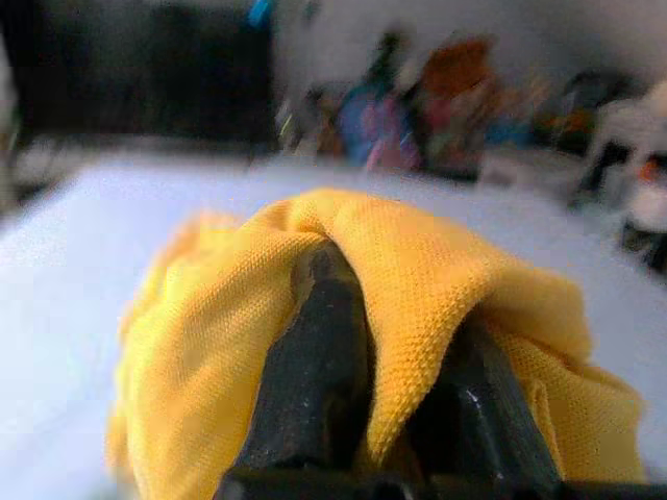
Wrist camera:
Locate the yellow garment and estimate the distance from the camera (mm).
(x=418, y=282), 63 mm
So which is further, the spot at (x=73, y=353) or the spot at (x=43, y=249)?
The spot at (x=43, y=249).
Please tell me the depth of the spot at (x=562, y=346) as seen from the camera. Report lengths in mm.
Around 82 mm.
